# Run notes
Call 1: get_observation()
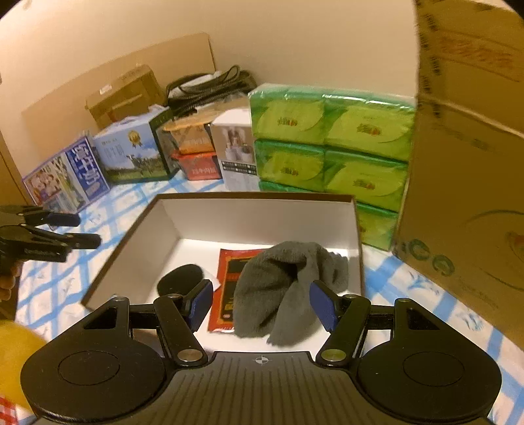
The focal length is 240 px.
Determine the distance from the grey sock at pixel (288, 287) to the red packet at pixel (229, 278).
Looks like 11.3 cm.
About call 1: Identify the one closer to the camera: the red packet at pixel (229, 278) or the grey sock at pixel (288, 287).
The grey sock, it seems.
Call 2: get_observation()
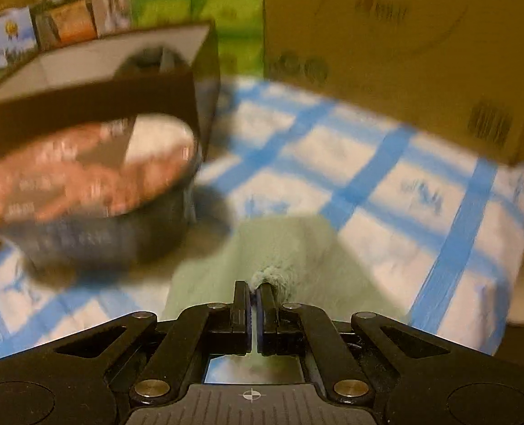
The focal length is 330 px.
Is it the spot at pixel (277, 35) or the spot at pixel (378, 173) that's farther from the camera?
The spot at pixel (277, 35) is farther.
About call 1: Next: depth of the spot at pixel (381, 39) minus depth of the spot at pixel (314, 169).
Roughly 18.4 cm farther from the camera.
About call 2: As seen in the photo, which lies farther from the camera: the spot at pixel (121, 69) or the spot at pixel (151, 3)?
The spot at pixel (151, 3).
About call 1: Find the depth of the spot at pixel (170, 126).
Depth: 58.7 cm.
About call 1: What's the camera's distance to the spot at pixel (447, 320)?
I'd estimate 26.4 cm.
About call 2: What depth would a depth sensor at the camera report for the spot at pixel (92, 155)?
Roughly 25.5 cm.
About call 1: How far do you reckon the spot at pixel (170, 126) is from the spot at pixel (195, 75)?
approx 103.1 cm
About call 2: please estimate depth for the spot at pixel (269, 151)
38.9 cm, roughly.
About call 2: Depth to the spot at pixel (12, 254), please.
I'd estimate 28.5 cm.
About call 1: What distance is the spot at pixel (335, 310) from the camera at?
Roughly 9.2 cm.
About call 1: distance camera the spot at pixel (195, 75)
Roughly 132.0 cm.
